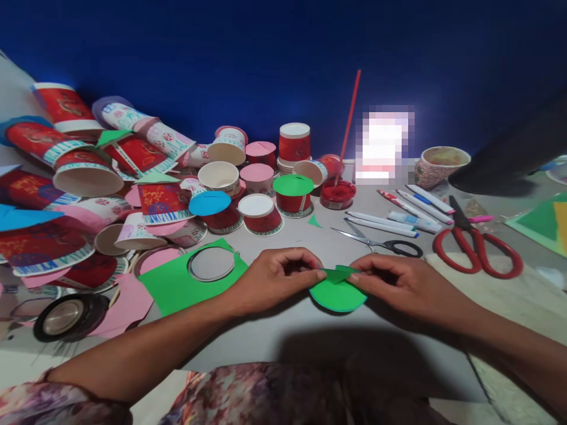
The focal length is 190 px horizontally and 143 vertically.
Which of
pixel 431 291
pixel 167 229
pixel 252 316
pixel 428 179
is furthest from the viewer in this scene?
pixel 428 179

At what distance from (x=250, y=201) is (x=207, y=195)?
6.8cm

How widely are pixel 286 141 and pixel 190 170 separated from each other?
204 mm

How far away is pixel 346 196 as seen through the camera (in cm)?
33.8

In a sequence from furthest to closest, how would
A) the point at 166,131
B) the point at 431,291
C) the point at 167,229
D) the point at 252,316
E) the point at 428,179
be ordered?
the point at 428,179
the point at 166,131
the point at 167,229
the point at 252,316
the point at 431,291

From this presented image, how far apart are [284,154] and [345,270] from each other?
11.39 inches

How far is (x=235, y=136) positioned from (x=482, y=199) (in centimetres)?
48.4

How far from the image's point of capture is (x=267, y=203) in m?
0.285

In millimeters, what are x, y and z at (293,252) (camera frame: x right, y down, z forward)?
(12, 65, 227)

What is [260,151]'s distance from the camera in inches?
14.36

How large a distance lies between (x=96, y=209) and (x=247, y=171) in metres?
0.242

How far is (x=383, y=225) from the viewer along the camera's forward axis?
324 millimetres

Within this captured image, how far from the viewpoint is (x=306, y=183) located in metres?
0.303

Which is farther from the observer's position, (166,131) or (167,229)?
(166,131)

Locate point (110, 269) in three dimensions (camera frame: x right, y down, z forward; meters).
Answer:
(-0.272, 0.120, 0.294)

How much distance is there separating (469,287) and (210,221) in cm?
39.1

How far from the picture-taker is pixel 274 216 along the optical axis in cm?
29.8

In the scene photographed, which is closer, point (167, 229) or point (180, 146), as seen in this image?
point (167, 229)

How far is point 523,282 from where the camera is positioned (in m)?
0.254

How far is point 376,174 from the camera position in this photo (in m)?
0.377

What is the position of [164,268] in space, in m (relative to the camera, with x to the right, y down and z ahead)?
(-0.191, 0.120, 0.301)

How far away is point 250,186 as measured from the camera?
0.368m

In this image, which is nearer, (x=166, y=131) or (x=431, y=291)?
(x=431, y=291)
